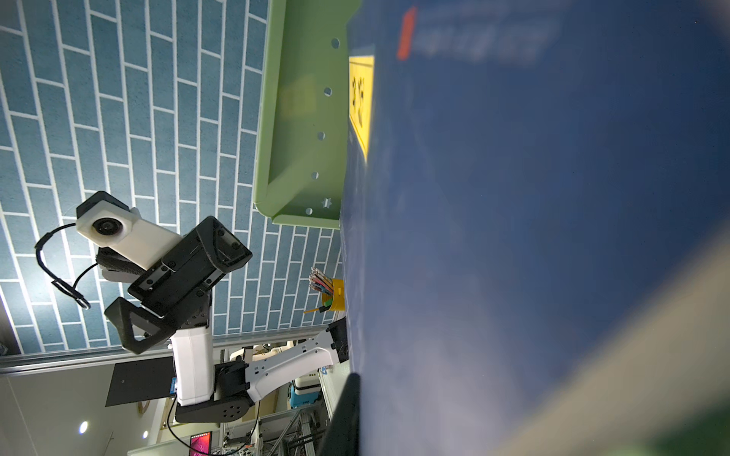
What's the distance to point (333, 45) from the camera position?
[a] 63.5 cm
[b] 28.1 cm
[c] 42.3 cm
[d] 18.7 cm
d
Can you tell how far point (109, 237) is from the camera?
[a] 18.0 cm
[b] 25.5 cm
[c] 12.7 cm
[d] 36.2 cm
b
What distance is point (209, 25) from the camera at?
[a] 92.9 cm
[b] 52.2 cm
b
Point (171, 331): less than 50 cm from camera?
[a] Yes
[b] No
a
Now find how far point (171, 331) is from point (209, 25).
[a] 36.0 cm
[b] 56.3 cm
b
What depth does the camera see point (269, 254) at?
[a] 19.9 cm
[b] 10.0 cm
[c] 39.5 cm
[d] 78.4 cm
d
